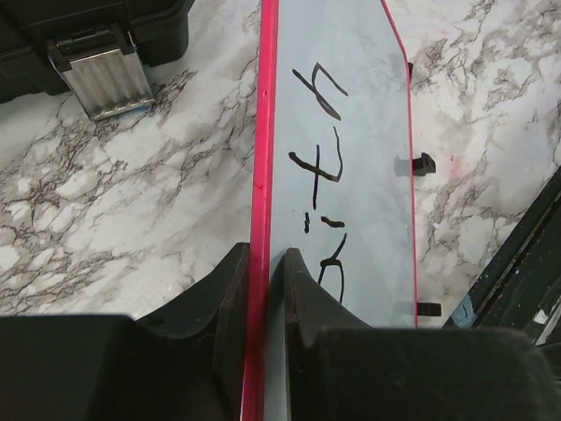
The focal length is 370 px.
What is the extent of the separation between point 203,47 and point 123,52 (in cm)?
11.4

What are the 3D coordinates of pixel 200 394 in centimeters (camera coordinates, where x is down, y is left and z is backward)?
(3.2, 1.4, -6.3)

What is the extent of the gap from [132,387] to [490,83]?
0.52 metres

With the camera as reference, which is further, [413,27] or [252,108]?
[413,27]

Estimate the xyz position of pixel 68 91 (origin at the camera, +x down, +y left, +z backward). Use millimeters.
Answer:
(-119, 212, -362)

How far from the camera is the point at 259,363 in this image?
4.69 inches

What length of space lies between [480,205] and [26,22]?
45.2cm

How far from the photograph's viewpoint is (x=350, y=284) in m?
0.21

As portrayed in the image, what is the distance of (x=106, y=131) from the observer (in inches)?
14.19

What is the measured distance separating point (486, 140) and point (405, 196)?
0.532 feet

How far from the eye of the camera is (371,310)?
24.2 centimetres

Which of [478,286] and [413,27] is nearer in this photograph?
[478,286]

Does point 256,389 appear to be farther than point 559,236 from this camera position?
No

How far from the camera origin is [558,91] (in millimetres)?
460

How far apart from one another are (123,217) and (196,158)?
0.297 ft

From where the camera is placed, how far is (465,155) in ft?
1.39

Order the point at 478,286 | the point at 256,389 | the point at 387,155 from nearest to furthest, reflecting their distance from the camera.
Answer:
the point at 256,389 → the point at 387,155 → the point at 478,286

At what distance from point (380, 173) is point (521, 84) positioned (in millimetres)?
309

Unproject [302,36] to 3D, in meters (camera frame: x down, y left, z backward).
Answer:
(-0.085, -0.011, -0.179)

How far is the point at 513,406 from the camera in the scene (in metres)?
0.03

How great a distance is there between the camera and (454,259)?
39.7cm

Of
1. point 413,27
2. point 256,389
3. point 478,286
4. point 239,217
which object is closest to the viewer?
point 256,389

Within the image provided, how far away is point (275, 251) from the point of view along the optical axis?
0.461ft
